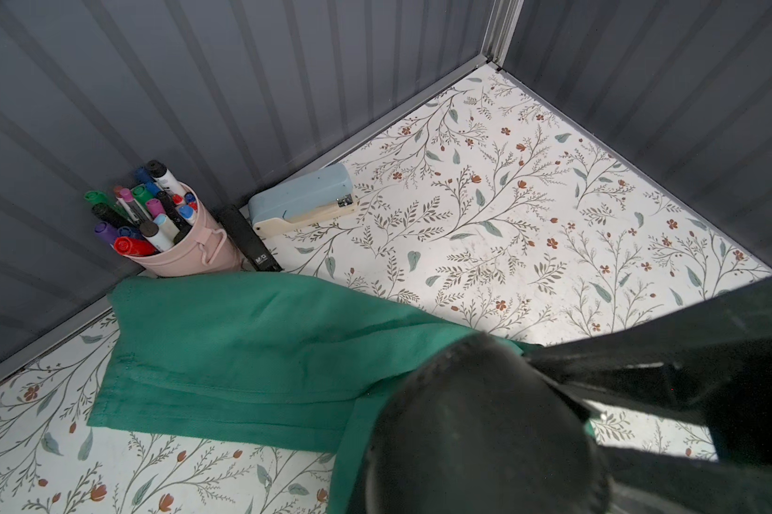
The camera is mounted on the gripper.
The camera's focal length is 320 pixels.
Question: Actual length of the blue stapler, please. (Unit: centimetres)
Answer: I make the blue stapler about 14.2 cm.

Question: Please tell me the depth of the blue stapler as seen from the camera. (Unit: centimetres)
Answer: The blue stapler sits about 42.8 cm away.

